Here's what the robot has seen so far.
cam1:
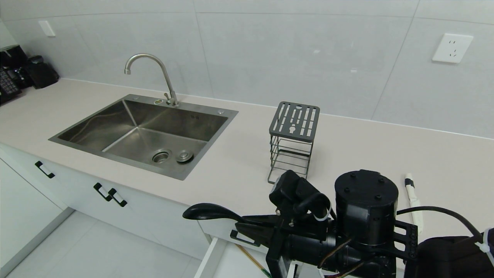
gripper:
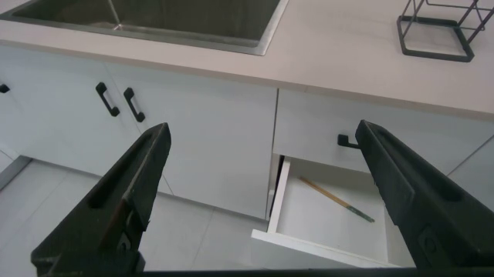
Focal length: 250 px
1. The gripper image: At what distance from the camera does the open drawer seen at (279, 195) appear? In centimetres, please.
Estimated at 57.5 cm.
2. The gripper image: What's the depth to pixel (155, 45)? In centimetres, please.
That's 47.2 cm.
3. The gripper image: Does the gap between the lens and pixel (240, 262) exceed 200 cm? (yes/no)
no
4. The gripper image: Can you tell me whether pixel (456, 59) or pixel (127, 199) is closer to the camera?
Closer: pixel (127, 199)
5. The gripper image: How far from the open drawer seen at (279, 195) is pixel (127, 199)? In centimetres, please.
About 51.8 cm, straight-line.
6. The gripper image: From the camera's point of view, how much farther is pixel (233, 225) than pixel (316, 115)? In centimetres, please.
The gap is 48.1 cm.
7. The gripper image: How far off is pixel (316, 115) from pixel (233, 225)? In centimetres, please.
Straight line: 62.2 cm.
